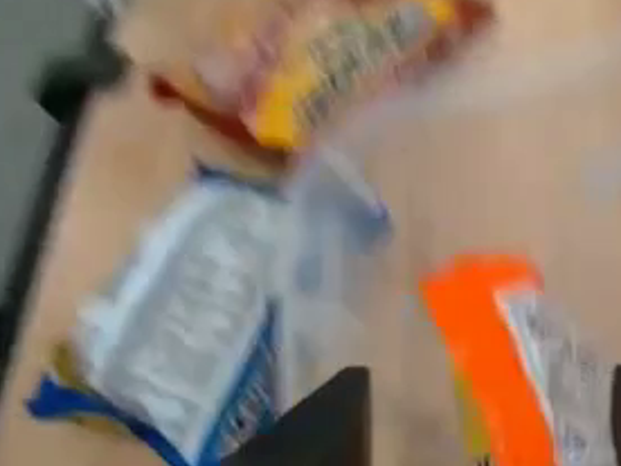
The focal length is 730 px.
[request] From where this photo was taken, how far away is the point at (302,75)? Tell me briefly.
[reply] Measured from the camera, the point at (302,75) is 36.0 centimetres away.
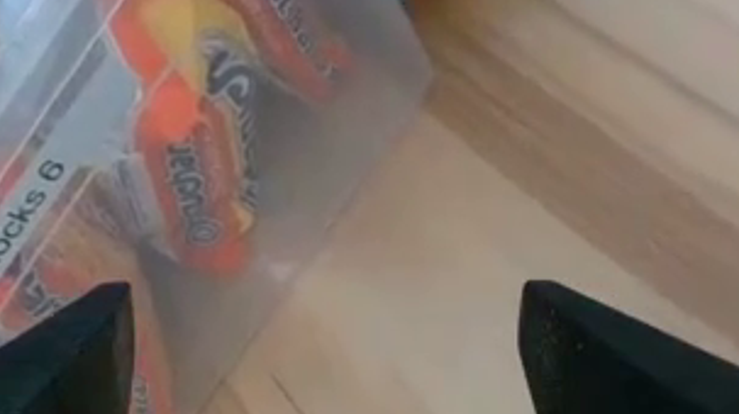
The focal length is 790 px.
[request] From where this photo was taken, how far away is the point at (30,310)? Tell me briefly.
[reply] Measured from the camera, the point at (30,310) is 16.7 centimetres away.
